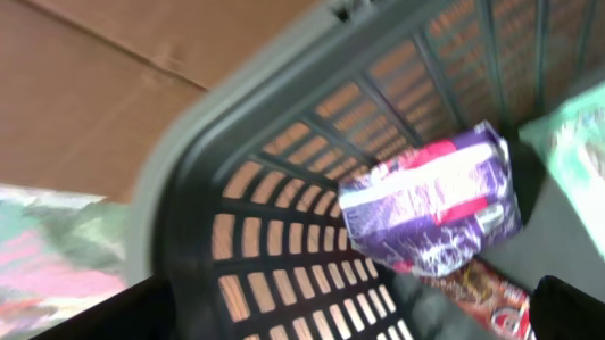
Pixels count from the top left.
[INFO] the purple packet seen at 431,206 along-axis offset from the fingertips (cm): 14.1
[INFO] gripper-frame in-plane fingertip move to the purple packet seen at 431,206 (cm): right 5.5; down 6.2
